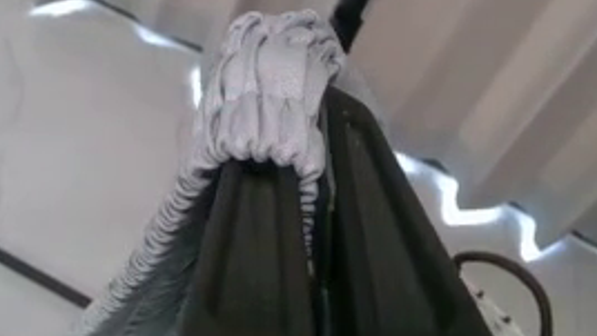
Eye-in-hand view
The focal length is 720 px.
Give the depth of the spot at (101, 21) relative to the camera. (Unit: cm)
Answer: 155.5cm
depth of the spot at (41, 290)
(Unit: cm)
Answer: 111.8cm
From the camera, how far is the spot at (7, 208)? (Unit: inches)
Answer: 46.9in
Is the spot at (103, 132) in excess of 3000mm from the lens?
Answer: no
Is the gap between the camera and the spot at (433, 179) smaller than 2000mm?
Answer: yes
